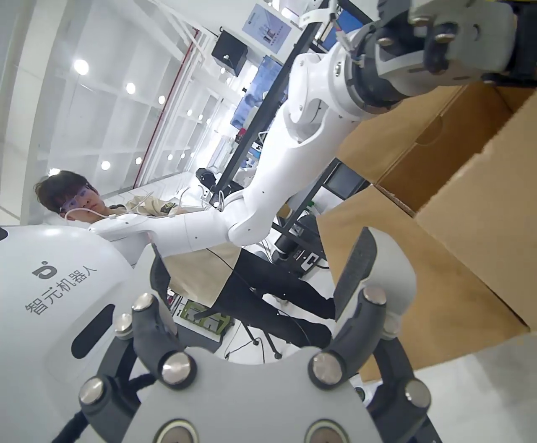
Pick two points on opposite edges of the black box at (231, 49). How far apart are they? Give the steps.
Physical span ~ 42.0 cm
Edges: (221, 66), (238, 40)
Span in pixels = sqrt((238 - 221)**2 + (66 - 40)**2) = 31 px
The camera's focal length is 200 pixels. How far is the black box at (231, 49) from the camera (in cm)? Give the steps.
Depth = focal length * physical span / span in pixels = 200 * 42.0 / 31 = 271.0 cm
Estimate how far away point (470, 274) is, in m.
0.159
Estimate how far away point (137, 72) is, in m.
3.349
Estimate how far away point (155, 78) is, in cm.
377.7
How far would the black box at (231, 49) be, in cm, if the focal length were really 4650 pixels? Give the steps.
Depth = focal length * physical span / span in pixels = 4650 * 42.0 / 31 = 6300.0 cm
